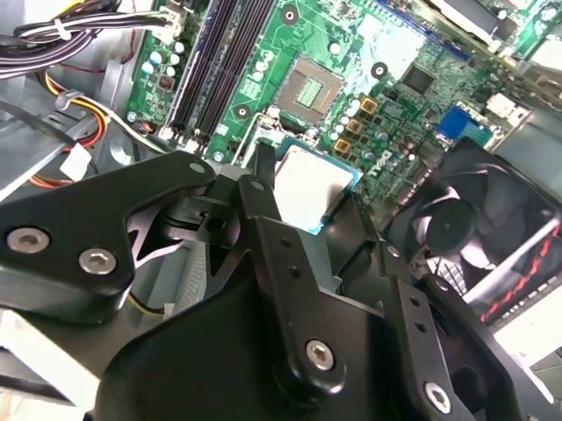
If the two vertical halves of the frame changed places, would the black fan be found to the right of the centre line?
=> No
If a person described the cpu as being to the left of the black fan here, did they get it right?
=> Yes
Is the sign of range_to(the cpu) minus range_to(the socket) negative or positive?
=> Negative
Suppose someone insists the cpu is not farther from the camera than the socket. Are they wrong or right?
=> Right
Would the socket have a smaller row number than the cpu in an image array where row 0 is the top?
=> Yes
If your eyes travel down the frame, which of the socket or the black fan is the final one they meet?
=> The black fan
